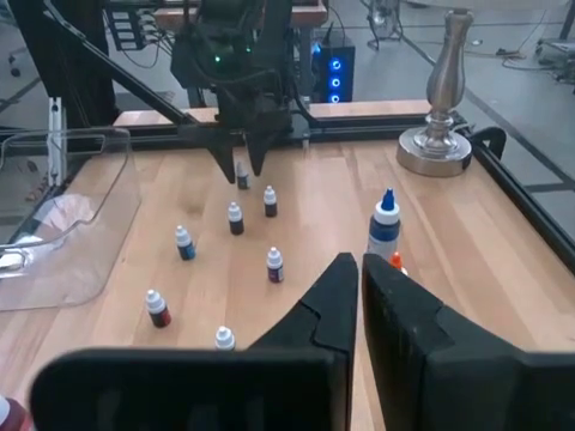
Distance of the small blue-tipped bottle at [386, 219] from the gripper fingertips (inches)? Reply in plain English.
The gap is 13.1 inches.
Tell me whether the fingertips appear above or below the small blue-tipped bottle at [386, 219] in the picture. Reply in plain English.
The fingertips appear below the small blue-tipped bottle at [386, 219] in the picture.
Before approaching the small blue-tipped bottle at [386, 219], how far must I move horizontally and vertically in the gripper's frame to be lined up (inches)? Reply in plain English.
Aligning the claw with the small blue-tipped bottle at [386, 219] in the gripper frame takes 2.4 inches right and 4.1 inches down.
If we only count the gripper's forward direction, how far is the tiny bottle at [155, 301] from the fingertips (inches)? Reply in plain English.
9.8 inches in the pointing direction.
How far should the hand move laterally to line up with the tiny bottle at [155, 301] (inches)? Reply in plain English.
7.2 inches left, roughly.
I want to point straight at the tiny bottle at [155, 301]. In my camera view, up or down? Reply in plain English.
Shift down, then it points at the tiny bottle at [155, 301].
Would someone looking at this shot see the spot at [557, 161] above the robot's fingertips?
Yes.
